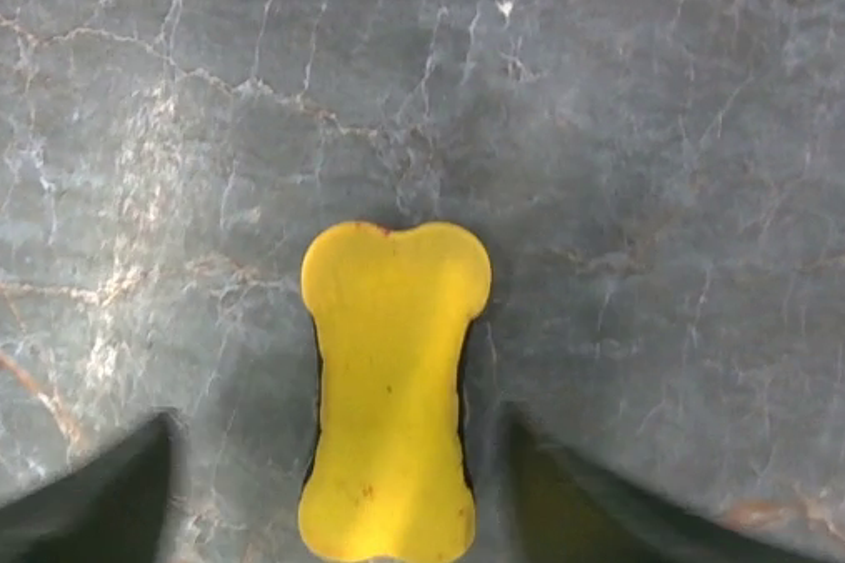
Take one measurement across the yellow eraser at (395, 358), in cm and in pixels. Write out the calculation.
Physical span ≈ 6.8 cm
Edge pixels: (392, 556), (397, 232)
Apparent span = √((397 − 392)² + (556 − 232)²) = 324 px
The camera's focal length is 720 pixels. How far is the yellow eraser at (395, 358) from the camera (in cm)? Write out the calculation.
Distance = focal length × physical span ÷ apparent span = 720 × 6.8 ÷ 324 = 15.1 cm
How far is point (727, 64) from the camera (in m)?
0.146
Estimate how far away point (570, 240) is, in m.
0.156
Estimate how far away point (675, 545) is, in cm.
8.0
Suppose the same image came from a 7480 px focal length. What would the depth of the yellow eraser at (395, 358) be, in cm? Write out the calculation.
Distance = focal length × physical span ÷ apparent span = 7480 × 6.8 ÷ 324 = 157.0 cm
